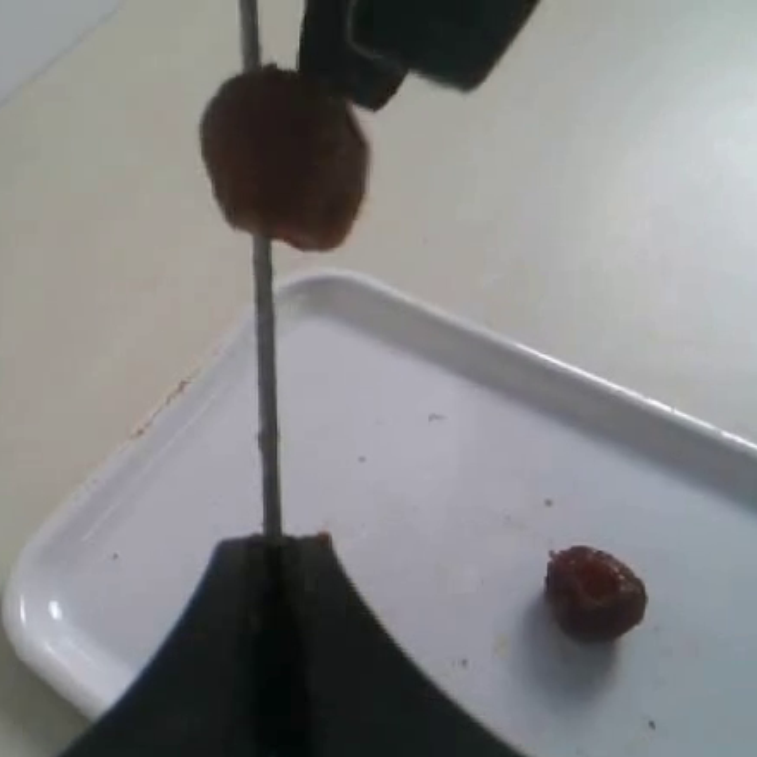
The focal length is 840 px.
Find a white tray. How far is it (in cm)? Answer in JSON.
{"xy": [453, 455], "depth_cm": 30.2}
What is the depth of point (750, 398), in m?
0.308
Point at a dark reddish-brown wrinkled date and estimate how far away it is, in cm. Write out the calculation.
Position in the image: (597, 597)
Edge pixels: (596, 549), (596, 640)
Size in pixels = 640 - 549 = 91 px
Real size ≈ 2.6 cm
Distance from the camera = focal length · real size / size in pixels = 840 · 2.6 / 91 = 24.0 cm
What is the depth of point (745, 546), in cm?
27.1
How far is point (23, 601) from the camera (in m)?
0.275
